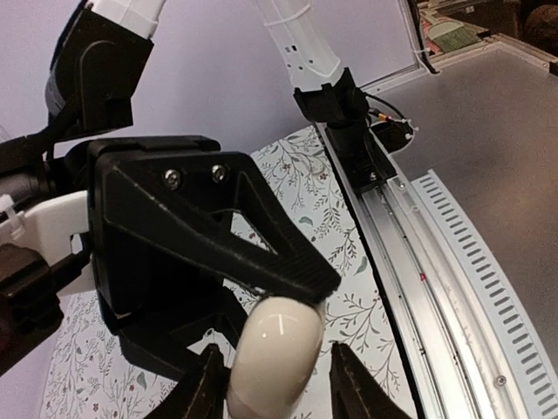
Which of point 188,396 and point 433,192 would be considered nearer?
point 188,396

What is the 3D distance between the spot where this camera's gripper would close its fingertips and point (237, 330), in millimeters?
50

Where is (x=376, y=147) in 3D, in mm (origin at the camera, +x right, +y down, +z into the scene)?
(160, -93, 452)

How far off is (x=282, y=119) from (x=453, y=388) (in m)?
0.597

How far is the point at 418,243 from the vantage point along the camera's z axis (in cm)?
32.1

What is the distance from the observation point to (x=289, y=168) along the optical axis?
541mm

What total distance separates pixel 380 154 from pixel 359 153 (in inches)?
1.31

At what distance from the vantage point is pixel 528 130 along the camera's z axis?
332mm

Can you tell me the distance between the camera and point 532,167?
0.971 feet

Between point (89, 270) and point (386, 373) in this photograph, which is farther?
point (386, 373)

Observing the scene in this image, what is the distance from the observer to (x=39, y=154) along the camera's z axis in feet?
0.446

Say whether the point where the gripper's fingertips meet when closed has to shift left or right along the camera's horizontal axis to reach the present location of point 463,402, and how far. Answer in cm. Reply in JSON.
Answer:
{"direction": "right", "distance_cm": 16.4}

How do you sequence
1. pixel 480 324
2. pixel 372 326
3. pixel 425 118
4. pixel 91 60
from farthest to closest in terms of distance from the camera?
1. pixel 425 118
2. pixel 372 326
3. pixel 480 324
4. pixel 91 60

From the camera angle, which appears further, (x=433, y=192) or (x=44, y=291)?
(x=433, y=192)

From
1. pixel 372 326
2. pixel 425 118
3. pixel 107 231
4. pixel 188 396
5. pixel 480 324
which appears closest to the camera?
pixel 188 396

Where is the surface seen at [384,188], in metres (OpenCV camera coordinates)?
(0.154, -0.024, 0.403)

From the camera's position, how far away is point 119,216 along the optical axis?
3.49 inches

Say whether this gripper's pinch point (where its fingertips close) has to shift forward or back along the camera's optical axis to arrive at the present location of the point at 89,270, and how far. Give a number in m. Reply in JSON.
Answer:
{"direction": "forward", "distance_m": 0.019}

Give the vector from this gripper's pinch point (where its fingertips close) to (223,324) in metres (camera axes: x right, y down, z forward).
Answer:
(-0.028, 0.010, 0.051)

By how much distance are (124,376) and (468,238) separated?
1.713 feet

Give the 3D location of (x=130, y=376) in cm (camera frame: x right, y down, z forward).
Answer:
(-22.6, 26.5, 37.1)

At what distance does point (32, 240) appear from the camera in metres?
0.089

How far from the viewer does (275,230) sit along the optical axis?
99mm

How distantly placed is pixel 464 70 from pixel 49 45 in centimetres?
91.0

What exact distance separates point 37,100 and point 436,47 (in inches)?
39.58

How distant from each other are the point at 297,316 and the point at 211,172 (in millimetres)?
63

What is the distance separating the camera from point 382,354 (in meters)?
0.258
